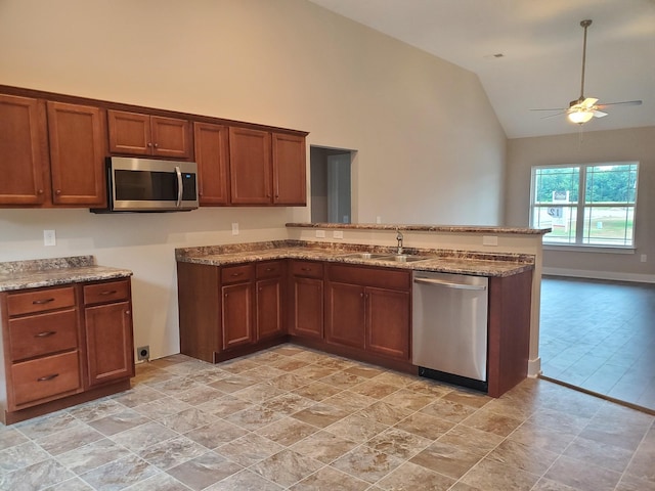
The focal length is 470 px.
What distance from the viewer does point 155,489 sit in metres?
2.21

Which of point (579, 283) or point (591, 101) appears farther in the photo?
point (579, 283)

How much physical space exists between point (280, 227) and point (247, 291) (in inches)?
48.6

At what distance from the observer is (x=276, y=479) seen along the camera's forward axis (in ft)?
7.52

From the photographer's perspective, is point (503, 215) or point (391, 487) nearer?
point (391, 487)

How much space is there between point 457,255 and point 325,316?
1271 mm

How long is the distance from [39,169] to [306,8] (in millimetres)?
3447

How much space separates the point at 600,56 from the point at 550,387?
5.69 metres

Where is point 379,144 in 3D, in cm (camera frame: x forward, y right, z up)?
(636, 70, 136)

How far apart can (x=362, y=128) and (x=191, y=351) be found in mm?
3516

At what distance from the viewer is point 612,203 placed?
852 cm

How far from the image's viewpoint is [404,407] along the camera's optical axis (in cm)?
312

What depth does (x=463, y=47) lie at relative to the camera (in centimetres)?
682

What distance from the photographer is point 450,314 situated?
3410 mm

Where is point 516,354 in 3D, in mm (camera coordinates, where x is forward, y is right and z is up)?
(3461, 1385, -800)

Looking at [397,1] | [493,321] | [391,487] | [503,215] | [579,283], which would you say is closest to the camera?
[391,487]

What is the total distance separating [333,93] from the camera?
18.5 feet

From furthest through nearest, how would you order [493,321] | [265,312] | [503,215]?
[503,215] > [265,312] > [493,321]

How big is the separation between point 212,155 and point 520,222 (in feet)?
24.4

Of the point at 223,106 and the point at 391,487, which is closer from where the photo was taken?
the point at 391,487

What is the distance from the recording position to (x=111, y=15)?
3648 millimetres

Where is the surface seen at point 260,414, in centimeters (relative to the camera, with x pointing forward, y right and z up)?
(302, -43, -108)

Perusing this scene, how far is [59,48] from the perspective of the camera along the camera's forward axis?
3.40 m
